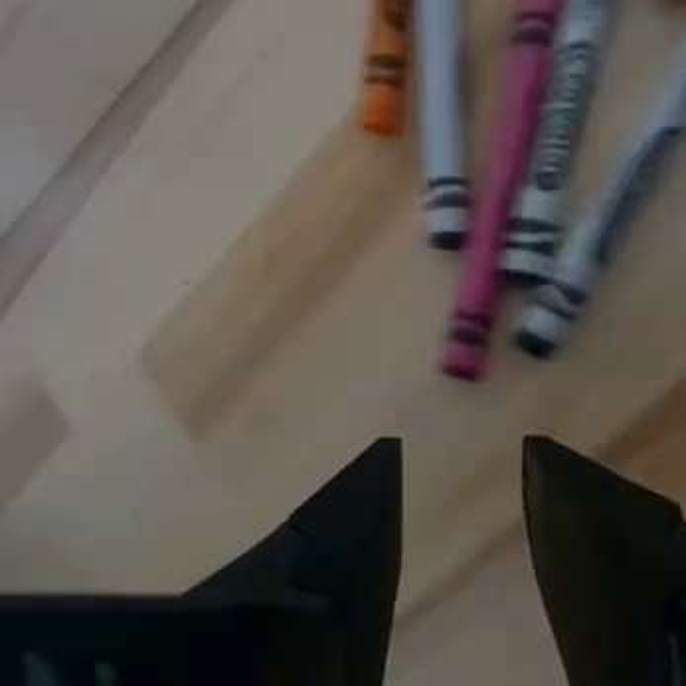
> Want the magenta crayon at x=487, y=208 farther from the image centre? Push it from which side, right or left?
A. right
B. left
B. left
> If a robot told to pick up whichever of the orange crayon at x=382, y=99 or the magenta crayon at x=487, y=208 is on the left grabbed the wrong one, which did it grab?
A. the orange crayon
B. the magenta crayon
B. the magenta crayon
